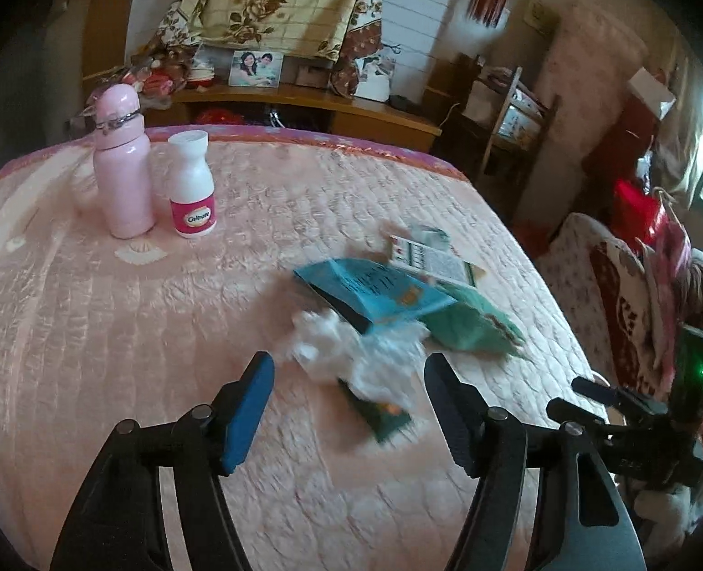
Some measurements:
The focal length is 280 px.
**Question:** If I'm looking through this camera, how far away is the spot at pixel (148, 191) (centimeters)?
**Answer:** 22.5

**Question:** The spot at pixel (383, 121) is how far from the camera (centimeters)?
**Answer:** 115.7

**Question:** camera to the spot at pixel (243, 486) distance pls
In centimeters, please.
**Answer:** 13.3

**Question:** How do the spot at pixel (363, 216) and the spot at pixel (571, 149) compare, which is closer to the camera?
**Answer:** spot at pixel (363, 216)

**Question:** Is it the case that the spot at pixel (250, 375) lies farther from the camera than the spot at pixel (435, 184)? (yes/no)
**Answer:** no

